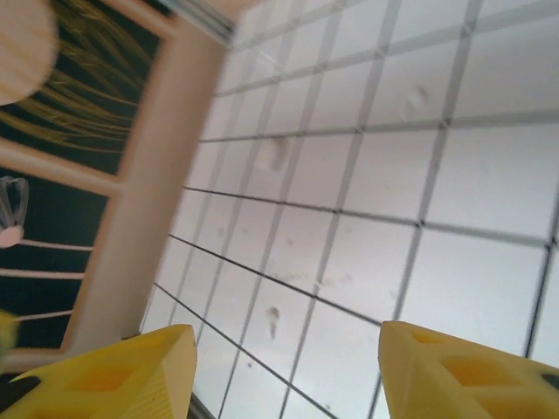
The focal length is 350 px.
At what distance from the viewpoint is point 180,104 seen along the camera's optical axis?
2.487 feet

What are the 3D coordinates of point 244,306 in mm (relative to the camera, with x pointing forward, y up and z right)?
(470, -128, -47)

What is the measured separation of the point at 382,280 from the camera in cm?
33.4

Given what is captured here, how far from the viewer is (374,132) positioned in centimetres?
38.9

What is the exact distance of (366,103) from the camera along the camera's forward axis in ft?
1.345

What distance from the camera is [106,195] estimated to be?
0.683 m

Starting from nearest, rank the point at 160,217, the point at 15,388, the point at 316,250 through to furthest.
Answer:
the point at 15,388 → the point at 316,250 → the point at 160,217

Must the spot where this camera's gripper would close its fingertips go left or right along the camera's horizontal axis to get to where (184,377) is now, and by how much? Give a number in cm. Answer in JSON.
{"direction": "left", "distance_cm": 2.5}

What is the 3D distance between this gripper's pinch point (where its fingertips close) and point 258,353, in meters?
0.365

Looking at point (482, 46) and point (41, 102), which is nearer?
point (482, 46)

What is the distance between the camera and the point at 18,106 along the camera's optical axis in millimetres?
582

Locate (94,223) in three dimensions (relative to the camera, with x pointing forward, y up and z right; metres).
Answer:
(0.673, -0.019, -0.362)

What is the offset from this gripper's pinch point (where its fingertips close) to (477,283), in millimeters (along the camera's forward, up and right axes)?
(180, -22, 156)

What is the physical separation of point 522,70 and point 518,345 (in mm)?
224

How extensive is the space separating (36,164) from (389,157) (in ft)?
1.966

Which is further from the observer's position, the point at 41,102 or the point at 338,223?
the point at 41,102

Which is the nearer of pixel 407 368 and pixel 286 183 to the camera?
pixel 407 368

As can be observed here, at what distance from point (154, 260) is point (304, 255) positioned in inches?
17.76

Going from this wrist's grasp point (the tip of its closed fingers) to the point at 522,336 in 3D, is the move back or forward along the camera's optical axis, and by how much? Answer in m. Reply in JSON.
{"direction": "forward", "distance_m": 0.150}

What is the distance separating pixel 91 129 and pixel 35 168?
120 mm

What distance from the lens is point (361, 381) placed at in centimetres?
32.2

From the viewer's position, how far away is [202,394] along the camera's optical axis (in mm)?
485

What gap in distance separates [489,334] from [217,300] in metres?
0.366

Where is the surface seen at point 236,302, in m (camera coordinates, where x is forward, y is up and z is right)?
(0.486, -0.126, -0.061)

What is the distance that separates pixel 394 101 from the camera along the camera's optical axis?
38.1 centimetres

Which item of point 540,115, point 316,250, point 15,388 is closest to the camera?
point 15,388

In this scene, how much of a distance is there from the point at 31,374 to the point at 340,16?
0.544 metres
